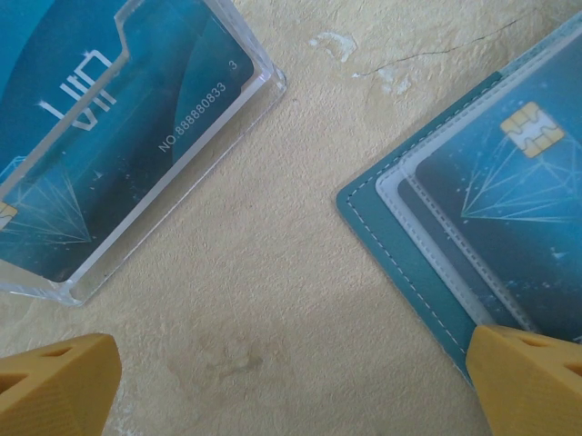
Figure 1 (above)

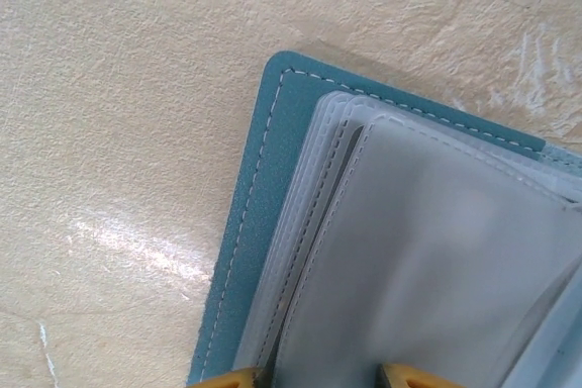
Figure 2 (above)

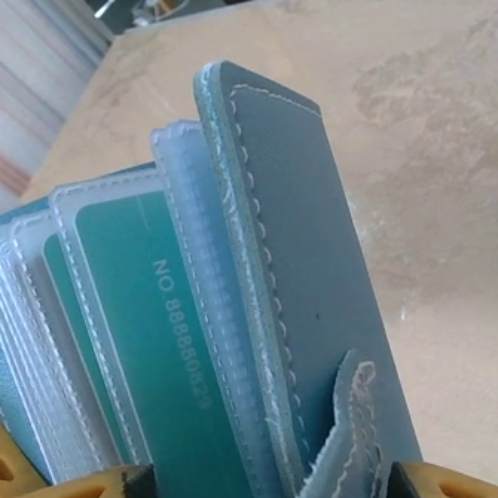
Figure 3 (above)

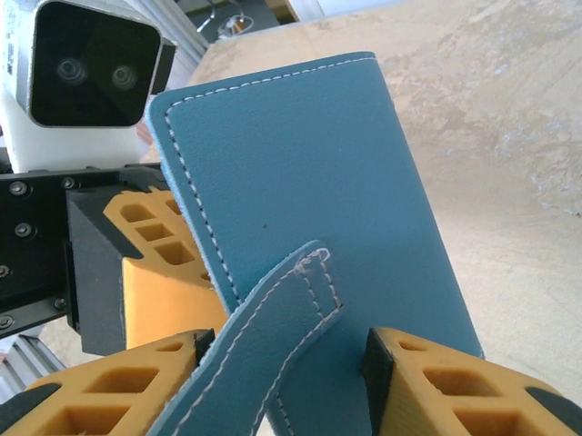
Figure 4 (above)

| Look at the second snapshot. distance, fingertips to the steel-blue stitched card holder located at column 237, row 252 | 3.7 centimeters |
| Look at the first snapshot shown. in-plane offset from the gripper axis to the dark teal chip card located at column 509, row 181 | 5.7 centimeters to the right and 4.0 centimeters up |
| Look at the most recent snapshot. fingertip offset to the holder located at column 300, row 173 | 0.2 centimeters to the right, 4.2 centimeters up and 1.5 centimeters forward |
